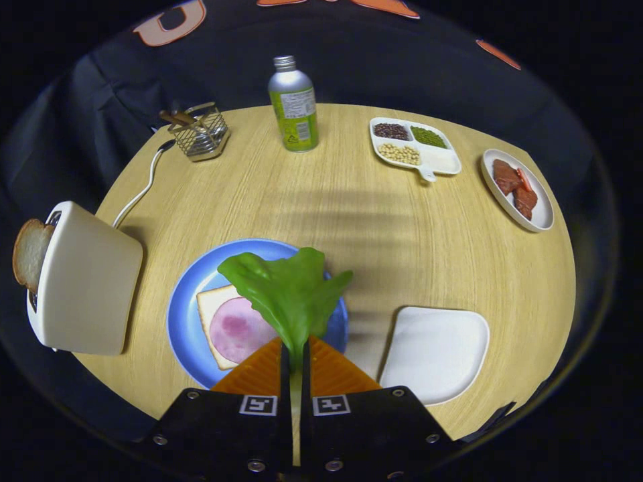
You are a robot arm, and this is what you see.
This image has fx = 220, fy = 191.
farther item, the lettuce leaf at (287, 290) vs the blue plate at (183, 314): The blue plate
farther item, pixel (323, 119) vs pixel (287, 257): Pixel (323, 119)
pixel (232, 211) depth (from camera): 29.7 cm
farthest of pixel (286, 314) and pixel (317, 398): Pixel (286, 314)
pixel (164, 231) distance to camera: 28.8 cm
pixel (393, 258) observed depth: 25.2 cm
